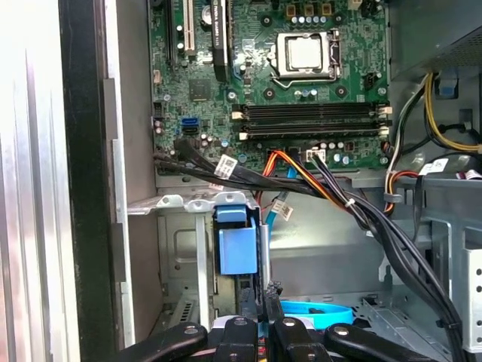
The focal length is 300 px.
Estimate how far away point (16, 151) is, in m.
0.319
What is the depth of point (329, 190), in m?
0.262
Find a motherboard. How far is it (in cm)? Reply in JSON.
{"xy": [257, 77], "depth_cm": 30.6}
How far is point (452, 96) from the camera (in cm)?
32.2
